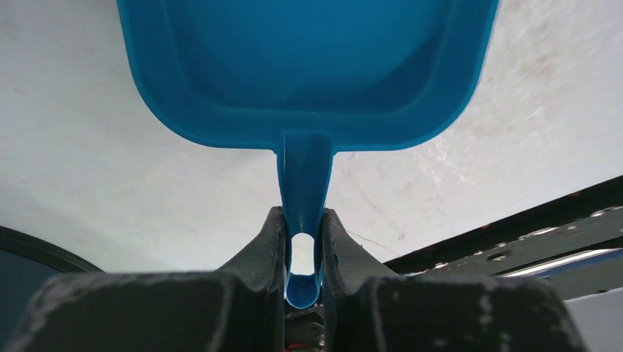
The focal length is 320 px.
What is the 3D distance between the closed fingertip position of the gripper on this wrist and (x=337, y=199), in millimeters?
63

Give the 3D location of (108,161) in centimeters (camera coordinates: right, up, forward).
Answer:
(-12.3, 0.9, 18.8)

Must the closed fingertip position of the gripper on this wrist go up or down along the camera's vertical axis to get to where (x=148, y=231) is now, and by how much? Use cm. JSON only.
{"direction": "down", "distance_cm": 2.3}

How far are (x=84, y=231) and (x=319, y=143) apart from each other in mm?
216

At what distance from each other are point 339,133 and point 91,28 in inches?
4.67

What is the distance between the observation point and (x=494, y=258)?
25.2 cm

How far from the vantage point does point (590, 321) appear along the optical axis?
32.1cm

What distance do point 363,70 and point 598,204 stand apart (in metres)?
0.201

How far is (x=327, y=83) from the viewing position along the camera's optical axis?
0.139m

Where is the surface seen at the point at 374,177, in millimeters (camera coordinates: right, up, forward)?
(38, 0, 196)

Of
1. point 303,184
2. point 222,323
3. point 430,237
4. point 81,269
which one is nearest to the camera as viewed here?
point 222,323

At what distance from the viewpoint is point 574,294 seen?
0.927ft

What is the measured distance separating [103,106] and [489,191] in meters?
0.232

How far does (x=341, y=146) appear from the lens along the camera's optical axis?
0.118 metres

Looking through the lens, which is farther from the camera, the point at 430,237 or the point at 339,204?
the point at 430,237

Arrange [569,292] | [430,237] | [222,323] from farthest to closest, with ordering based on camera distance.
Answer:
1. [569,292]
2. [430,237]
3. [222,323]

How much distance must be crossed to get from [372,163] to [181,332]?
0.166 meters

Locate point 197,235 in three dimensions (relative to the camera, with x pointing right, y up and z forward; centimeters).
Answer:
(-8.6, -4.3, 23.6)

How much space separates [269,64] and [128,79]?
0.243 ft

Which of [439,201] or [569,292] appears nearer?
[439,201]

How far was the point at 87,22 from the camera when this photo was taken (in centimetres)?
13.6

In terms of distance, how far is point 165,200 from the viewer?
0.692ft

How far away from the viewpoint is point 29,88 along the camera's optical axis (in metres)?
0.157

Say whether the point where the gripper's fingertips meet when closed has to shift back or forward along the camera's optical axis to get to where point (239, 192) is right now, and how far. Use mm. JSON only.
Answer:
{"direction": "forward", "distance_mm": 56}

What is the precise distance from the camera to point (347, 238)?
0.104m

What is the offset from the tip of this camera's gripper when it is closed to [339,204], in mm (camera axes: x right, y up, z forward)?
(19, -1, 64)

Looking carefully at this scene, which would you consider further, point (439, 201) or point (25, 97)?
point (439, 201)
